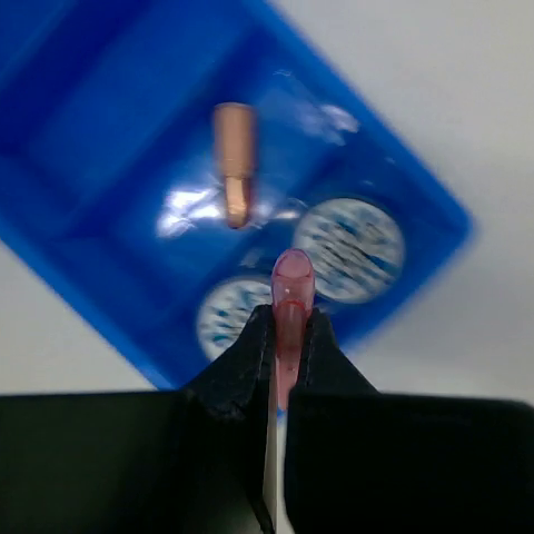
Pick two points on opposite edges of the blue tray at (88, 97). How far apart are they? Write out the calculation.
Actual size ~ 19.4 cm
Opposite edges: (49, 283), (297, 34)
Size in pixels = sqrt((297 - 49)**2 + (283 - 34)**2) = 351 px
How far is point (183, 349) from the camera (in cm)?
28.1
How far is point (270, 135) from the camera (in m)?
0.311
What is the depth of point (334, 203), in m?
0.248
